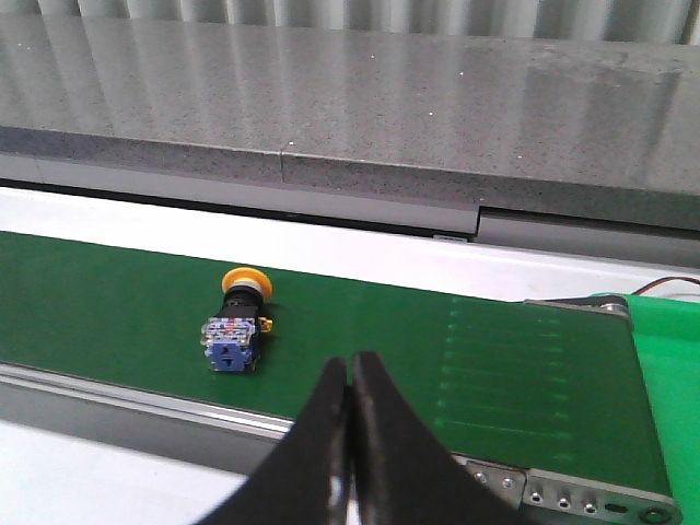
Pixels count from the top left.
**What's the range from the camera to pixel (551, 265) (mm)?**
576 millimetres

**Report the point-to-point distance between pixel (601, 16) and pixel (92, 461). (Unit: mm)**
1029 millimetres

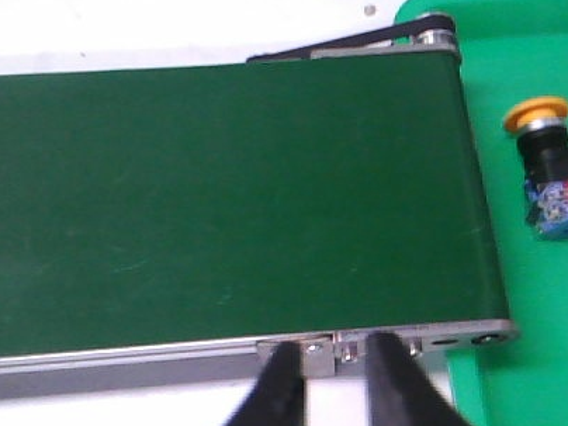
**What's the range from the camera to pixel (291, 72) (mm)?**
351 millimetres

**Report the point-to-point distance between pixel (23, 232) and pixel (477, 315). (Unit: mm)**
203 millimetres

